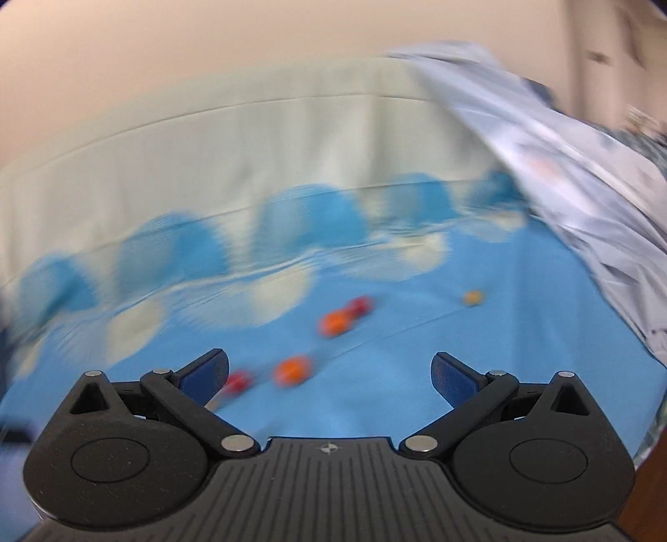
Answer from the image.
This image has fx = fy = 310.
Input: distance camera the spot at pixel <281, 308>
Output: approx. 505 millimeters
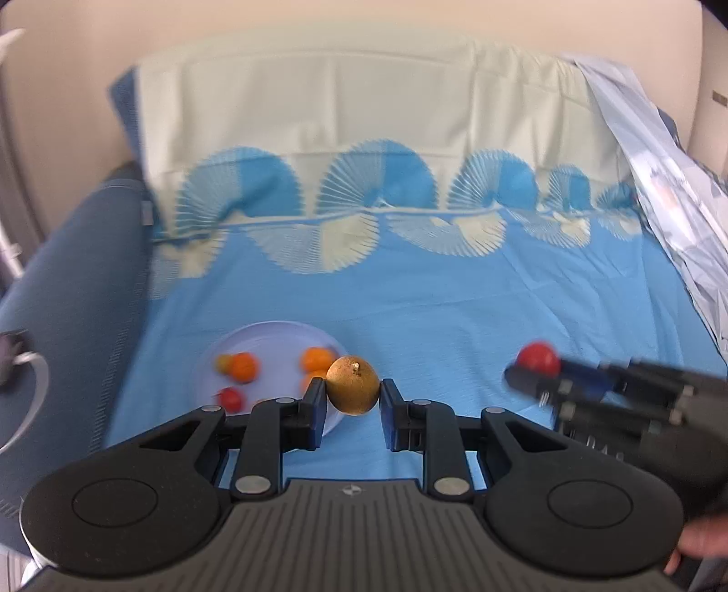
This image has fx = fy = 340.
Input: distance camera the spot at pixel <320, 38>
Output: approx. 492 millimeters
